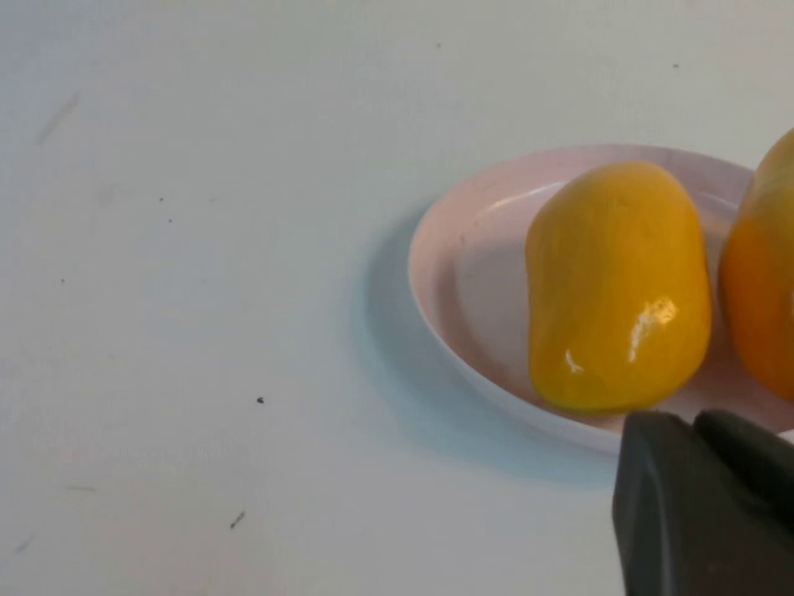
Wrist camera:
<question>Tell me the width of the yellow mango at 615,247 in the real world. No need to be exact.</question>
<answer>Around 6 centimeters.</answer>
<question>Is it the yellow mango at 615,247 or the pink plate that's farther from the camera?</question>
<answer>The pink plate.</answer>
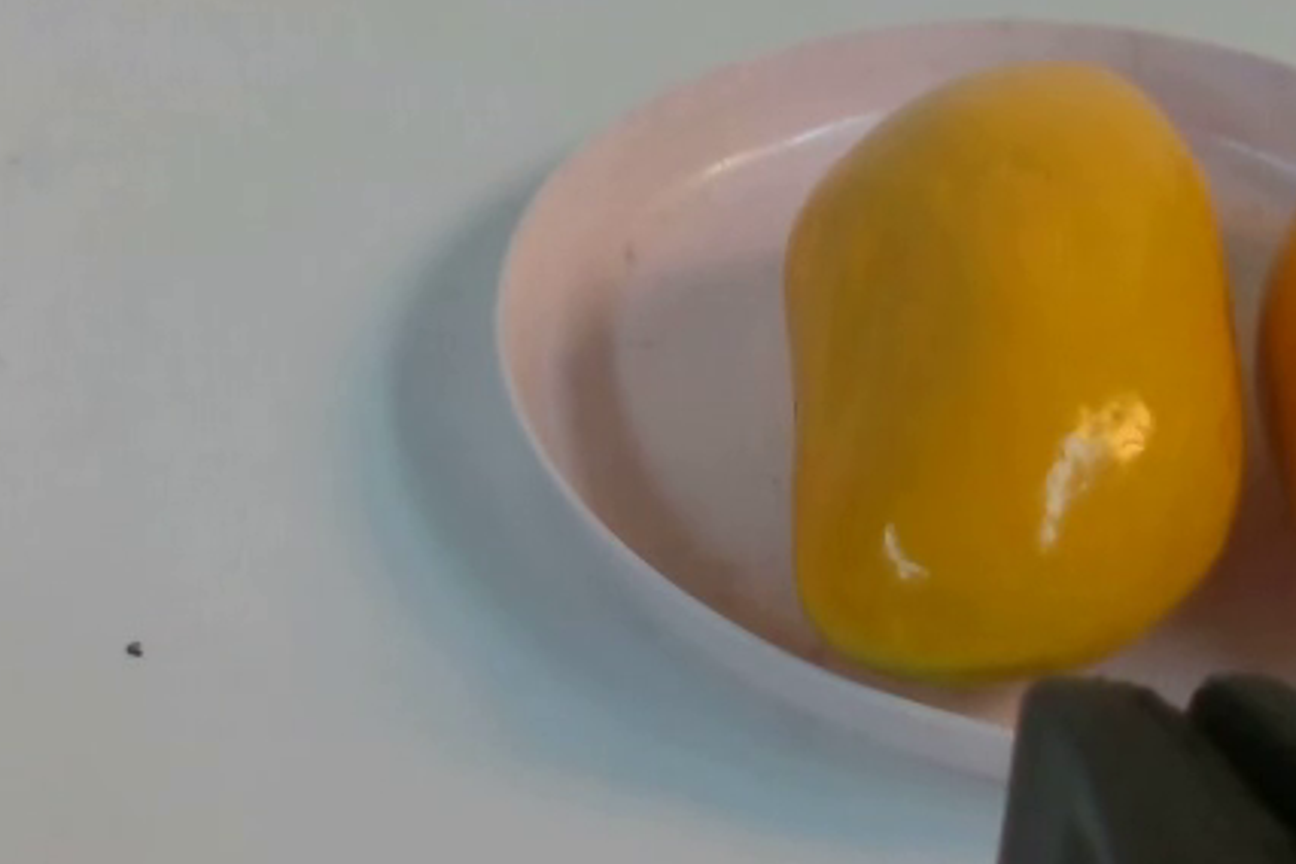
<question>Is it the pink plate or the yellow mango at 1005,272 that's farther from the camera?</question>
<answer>The pink plate.</answer>
